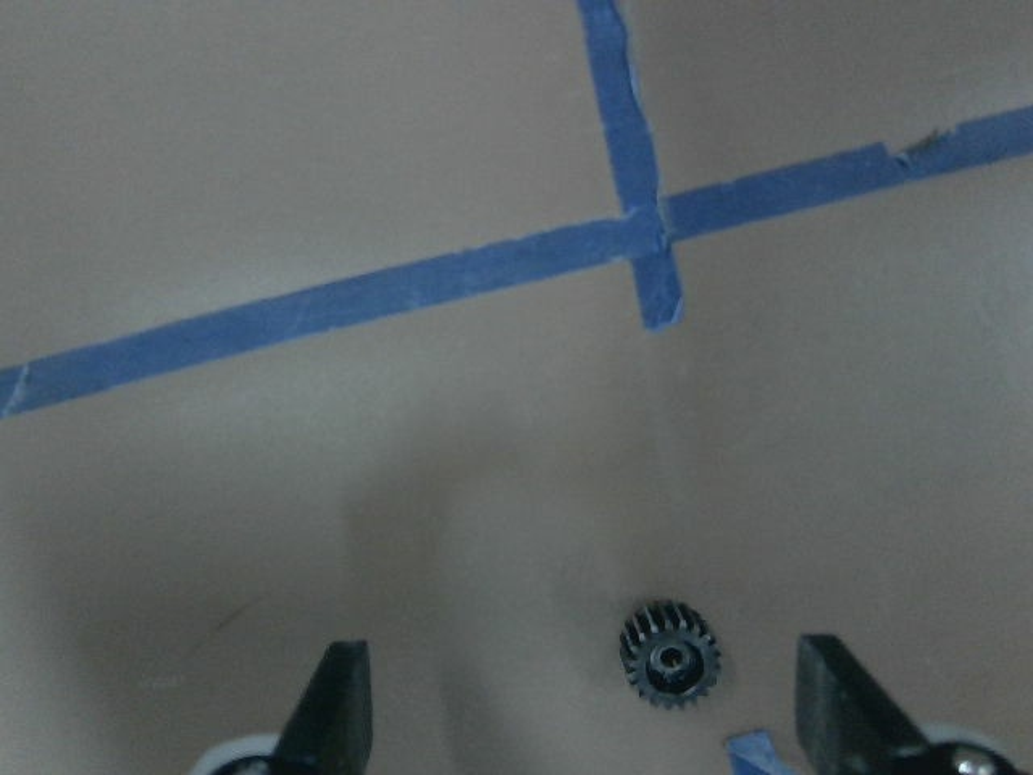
**Can the hand, opened 0.89 cm, get around the small black toothed bearing gear? (Y/N)**
N

**What distance is the small black toothed bearing gear from the camera at?**
17.3 cm

